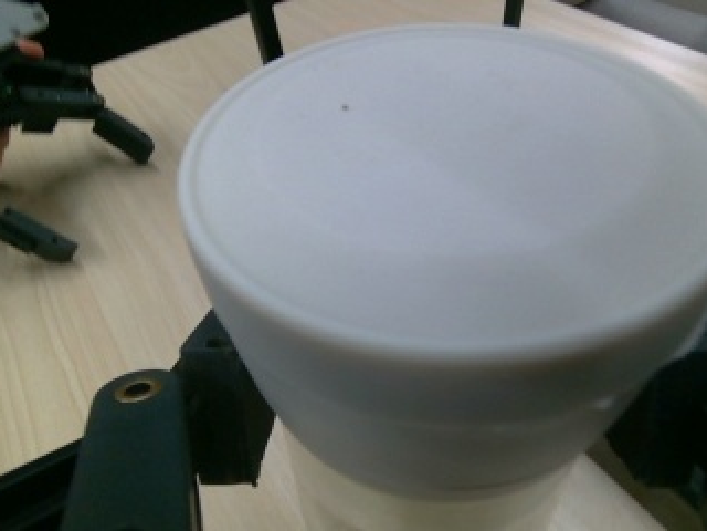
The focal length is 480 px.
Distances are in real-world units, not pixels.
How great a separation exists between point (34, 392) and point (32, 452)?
0.030 metres

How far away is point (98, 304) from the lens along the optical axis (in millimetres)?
260

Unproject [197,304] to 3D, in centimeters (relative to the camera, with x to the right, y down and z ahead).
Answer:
(-8.0, 2.0, 25.4)

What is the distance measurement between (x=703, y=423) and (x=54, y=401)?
0.246 m

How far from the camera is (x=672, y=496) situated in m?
0.170

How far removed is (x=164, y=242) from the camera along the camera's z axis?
28.8cm

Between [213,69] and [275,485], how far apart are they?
0.371 metres

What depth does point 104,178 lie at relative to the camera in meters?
0.338

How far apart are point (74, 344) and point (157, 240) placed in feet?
0.243

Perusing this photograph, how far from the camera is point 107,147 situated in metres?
0.364

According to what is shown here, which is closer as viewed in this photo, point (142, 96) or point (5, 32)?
point (5, 32)

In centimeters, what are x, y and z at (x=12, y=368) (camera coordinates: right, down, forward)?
(-16.3, 4.9, 23.8)

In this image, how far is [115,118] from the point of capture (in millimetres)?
324

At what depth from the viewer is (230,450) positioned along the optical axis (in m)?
0.078

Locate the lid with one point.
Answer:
(456, 242)

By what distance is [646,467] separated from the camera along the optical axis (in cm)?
7.1

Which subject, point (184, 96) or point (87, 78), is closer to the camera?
point (87, 78)

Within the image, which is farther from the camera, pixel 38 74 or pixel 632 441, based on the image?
pixel 38 74
